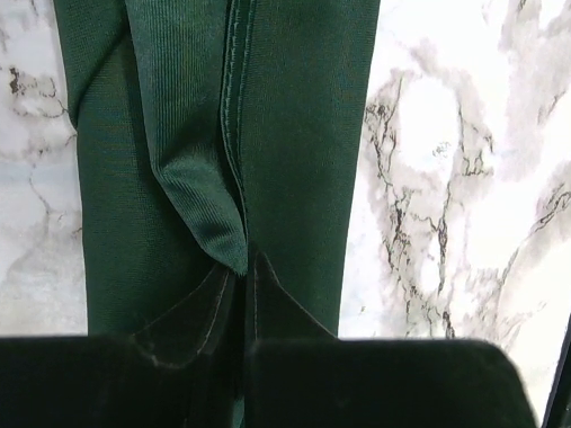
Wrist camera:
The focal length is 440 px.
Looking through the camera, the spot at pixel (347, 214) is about 158 millimetres away.
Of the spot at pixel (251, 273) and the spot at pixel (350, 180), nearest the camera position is the spot at pixel (251, 273).
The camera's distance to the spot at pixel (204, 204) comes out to 124 millimetres.
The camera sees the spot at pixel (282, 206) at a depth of 142 millimetres.
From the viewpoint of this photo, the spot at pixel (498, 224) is 187 millimetres away.
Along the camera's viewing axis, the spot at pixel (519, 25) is 162 millimetres out.
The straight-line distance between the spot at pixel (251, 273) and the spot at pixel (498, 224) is 120 millimetres.
